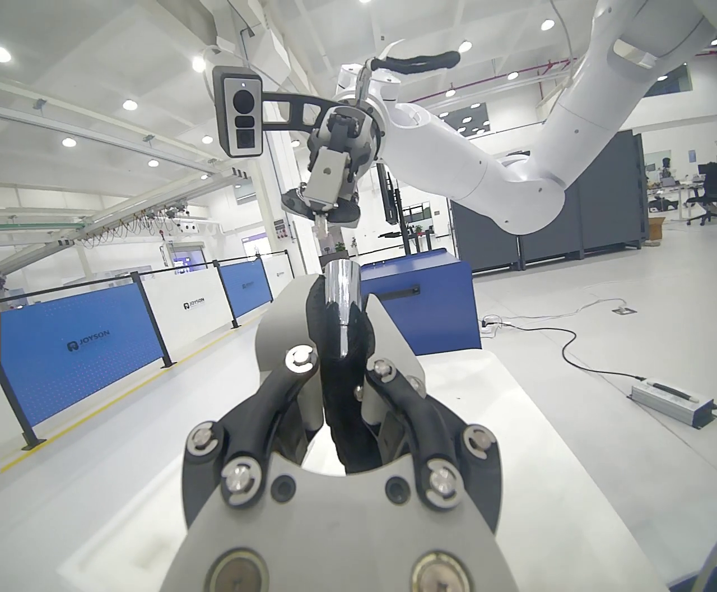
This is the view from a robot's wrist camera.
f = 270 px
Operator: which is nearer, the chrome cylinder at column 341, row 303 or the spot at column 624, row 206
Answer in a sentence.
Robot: Of the spot at column 624, row 206 and the chrome cylinder at column 341, row 303, the one nearer the lens is the chrome cylinder at column 341, row 303.
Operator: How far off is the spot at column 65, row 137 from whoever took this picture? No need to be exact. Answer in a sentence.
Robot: The estimated depth of the spot at column 65, row 137 from the camera is 3.8 metres.
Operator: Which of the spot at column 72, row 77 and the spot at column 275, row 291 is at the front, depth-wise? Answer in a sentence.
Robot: Between the spot at column 72, row 77 and the spot at column 275, row 291, the lens is nearest to the spot at column 72, row 77.
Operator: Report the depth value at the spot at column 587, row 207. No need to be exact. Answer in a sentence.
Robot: The depth at the spot at column 587, row 207 is 3.3 metres.
